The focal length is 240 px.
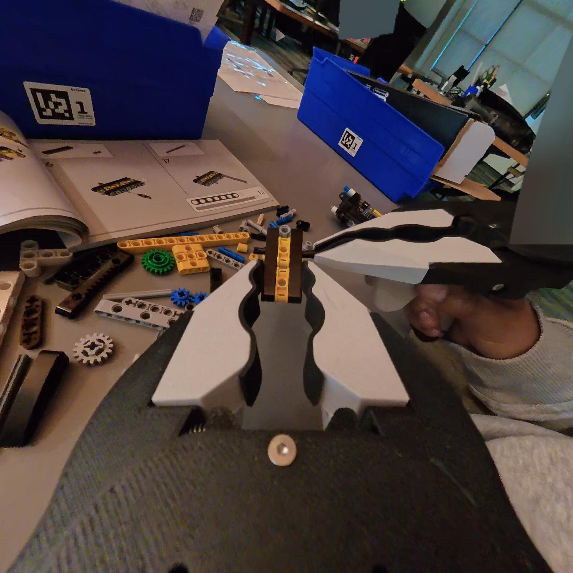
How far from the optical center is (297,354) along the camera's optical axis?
18.3 cm

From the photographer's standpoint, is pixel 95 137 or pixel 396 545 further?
pixel 95 137

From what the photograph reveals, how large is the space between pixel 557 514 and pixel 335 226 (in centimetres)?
27.7

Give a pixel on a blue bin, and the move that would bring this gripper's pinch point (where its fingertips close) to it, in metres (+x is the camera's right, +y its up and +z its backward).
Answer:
(108, 77), offset (-0.146, 0.157, -0.044)

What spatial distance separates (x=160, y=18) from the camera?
18.6 cm

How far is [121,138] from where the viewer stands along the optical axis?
0.24 metres

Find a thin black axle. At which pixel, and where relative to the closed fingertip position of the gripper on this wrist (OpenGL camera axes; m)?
[307,253], offset (0.014, 0.007, -0.003)

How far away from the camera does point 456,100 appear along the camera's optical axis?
50.26 inches

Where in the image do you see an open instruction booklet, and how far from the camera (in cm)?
[149, 186], 21.5 cm

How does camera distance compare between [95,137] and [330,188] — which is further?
[330,188]

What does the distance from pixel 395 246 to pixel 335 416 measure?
112 mm

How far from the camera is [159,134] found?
0.26 metres

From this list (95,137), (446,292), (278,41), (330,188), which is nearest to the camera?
(446,292)

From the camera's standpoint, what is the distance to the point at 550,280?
4.96 inches

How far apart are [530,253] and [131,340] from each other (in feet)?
0.77

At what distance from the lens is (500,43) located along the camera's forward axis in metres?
4.22

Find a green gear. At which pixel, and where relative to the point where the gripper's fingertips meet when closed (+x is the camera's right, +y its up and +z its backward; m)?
(158,262), offset (-0.093, 0.003, -0.022)

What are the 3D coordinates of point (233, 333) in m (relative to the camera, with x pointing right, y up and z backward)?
(-0.018, -0.016, -0.084)

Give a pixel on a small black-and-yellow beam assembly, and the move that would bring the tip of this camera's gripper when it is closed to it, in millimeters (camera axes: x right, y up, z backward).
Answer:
[281, 248], offset (-3, 10, 2)

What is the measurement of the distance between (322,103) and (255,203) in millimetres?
306

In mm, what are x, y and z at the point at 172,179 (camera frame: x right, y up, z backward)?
(-111, 104, -233)

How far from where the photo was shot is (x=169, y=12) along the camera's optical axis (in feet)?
0.63

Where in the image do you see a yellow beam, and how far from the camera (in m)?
(183, 240), 0.196 m
